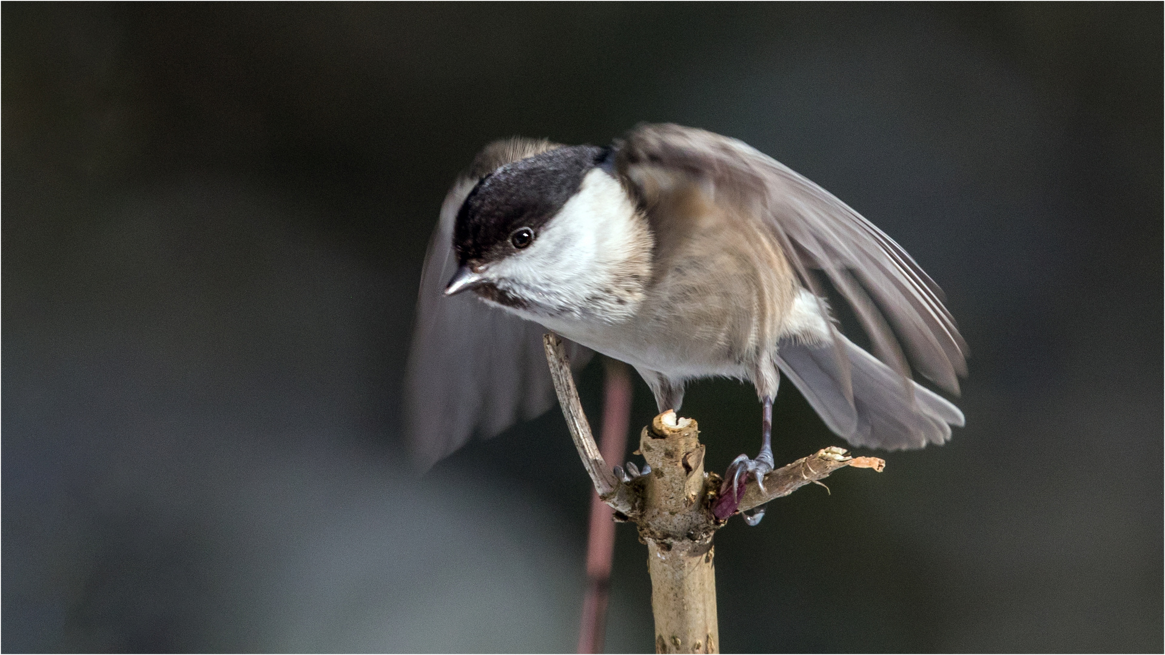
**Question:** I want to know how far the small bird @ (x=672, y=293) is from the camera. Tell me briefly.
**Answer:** The distance from the camera to the small bird @ (x=672, y=293) is 23.6 cm.

